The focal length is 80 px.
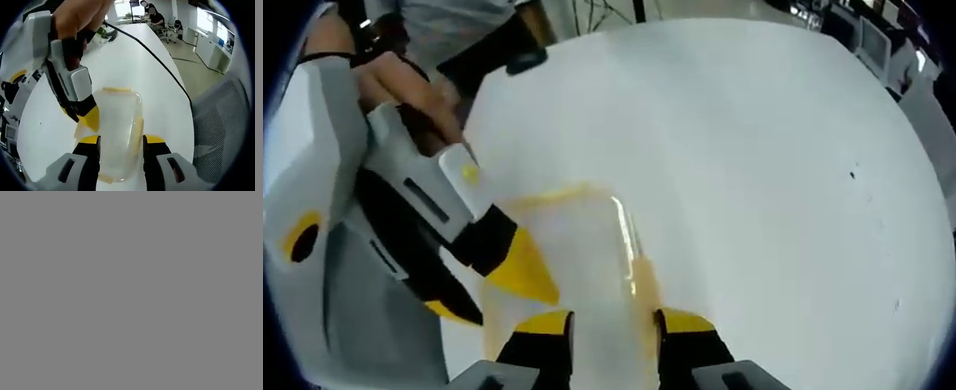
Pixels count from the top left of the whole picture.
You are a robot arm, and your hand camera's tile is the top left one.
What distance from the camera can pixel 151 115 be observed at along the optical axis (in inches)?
8.17

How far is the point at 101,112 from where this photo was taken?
9.25 inches

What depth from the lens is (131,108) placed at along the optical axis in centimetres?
22.7

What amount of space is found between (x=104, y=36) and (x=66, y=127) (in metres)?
0.656

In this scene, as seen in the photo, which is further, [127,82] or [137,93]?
[127,82]

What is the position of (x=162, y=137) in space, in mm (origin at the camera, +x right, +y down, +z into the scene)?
(85, 97, 171)

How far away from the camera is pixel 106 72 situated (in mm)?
333

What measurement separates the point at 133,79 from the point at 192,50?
9.533 feet

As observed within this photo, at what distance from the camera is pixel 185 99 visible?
0.212 meters

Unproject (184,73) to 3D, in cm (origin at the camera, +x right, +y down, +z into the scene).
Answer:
(113.8, -45.6, 130.4)

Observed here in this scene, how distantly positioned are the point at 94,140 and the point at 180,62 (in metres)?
2.050

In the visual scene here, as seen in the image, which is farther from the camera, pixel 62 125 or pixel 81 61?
pixel 81 61

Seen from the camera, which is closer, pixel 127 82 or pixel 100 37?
pixel 127 82

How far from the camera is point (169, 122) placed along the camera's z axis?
0.187m

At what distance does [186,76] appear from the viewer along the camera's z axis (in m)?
1.260

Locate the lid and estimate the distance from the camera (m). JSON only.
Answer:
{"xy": [117, 119], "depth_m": 0.216}

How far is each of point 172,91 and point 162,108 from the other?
0.236 ft

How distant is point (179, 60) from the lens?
152.5 centimetres
